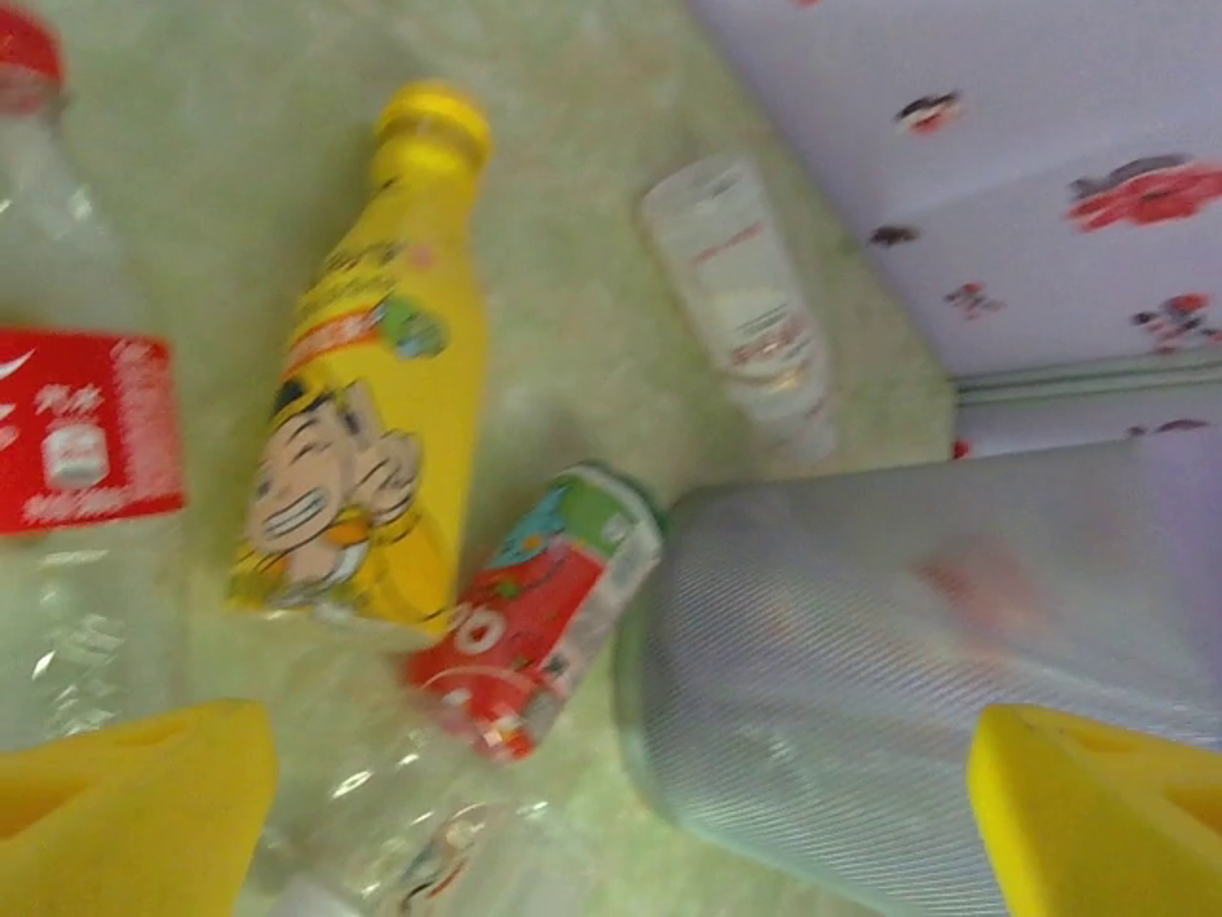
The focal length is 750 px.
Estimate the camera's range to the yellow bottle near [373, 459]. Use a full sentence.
The distance from the camera to the yellow bottle near [373, 459] is 22.1 centimetres.

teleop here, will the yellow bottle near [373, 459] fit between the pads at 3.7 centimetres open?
no

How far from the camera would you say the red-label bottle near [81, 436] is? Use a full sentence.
The red-label bottle near [81, 436] sits 17.1 centimetres from the camera.

